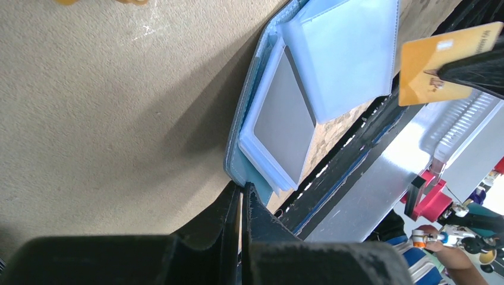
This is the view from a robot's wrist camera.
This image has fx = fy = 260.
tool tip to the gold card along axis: 0.09 m.
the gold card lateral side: Right.
